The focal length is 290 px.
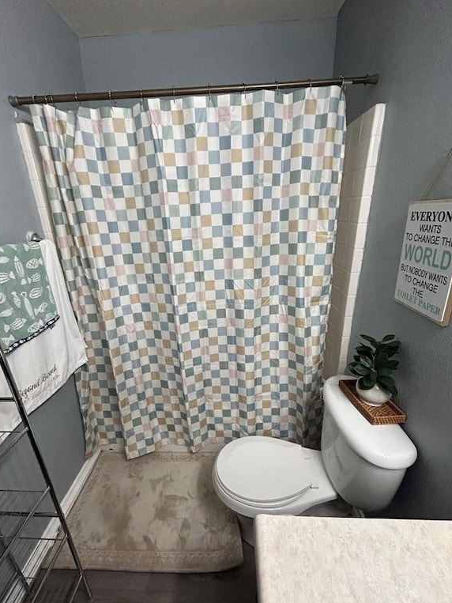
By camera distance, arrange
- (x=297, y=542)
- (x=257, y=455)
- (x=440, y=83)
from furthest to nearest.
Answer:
(x=257, y=455), (x=440, y=83), (x=297, y=542)

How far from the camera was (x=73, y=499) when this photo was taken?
1.43m

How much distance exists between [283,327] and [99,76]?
1731mm

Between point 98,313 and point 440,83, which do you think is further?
point 98,313

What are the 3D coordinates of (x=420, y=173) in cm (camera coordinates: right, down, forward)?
(60, -39, 91)

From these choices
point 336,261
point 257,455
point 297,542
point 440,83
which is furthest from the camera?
point 336,261

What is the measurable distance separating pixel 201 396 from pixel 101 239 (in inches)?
37.8

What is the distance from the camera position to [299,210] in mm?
1273

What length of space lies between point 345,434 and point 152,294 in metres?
1.02

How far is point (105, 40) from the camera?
62.5 inches

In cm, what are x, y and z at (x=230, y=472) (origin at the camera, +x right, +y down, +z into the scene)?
(2, 72, 116)

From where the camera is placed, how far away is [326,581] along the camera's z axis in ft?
1.66

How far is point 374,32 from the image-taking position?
116 cm

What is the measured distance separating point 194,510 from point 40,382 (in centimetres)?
97

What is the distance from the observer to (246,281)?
4.56ft

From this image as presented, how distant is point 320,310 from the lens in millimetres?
1401

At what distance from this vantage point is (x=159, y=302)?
143cm

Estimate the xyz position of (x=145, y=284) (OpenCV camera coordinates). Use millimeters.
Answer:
(-405, -78, 1415)

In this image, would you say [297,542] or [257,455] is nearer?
[297,542]

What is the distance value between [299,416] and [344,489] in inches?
21.9

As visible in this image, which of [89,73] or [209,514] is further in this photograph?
[89,73]

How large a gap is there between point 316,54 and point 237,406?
1943mm

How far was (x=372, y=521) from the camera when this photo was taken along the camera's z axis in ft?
2.02
